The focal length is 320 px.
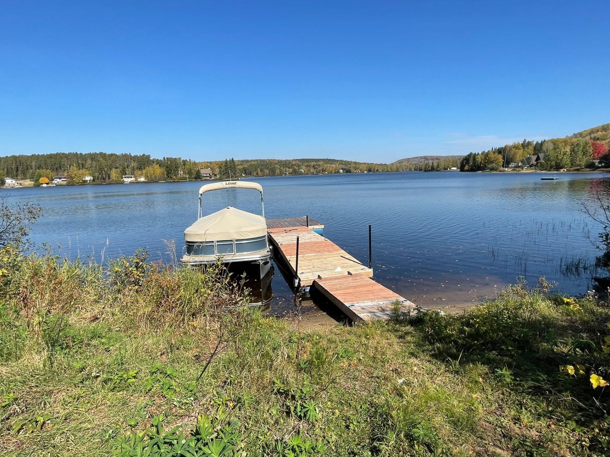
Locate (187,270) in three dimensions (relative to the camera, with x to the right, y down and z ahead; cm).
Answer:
(-227, 82, 626)

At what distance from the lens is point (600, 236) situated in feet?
30.9

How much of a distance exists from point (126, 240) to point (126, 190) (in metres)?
61.3

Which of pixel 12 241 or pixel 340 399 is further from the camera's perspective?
pixel 12 241

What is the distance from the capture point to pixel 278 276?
13797 mm

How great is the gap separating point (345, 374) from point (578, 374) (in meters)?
2.34

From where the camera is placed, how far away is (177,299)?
5308 millimetres

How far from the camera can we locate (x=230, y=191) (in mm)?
70691

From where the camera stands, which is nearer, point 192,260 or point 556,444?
point 556,444

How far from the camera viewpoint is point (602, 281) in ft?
34.4

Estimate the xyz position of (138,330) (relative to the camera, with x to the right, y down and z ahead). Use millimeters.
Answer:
(-2334, 1443, 4568)

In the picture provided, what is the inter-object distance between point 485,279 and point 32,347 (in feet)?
41.0

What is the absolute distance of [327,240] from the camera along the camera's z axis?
15380mm

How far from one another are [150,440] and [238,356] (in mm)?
1509

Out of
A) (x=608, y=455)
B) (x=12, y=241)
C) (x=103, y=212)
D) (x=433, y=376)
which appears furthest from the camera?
(x=103, y=212)

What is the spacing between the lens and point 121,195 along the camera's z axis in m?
59.9

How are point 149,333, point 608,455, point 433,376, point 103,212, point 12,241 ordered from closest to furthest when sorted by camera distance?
point 608,455 < point 433,376 < point 149,333 < point 12,241 < point 103,212

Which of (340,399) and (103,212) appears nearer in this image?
(340,399)

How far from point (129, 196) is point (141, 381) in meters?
60.2

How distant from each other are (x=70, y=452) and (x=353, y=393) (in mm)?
2384

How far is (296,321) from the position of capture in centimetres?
801

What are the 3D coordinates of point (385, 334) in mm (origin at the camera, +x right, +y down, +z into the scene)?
(1335, 1775, 5359)

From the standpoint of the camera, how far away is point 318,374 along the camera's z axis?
3.56m
